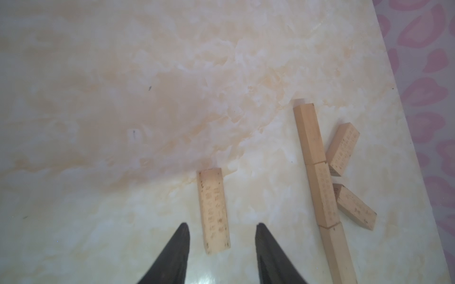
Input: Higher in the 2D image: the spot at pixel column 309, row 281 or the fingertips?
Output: the fingertips
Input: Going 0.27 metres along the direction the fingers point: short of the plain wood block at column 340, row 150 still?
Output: no
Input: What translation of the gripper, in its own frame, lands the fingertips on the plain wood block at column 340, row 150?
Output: right: 0.166 metres, down: 0.024 metres and forward: 0.132 metres
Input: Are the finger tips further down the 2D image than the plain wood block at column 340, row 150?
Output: yes
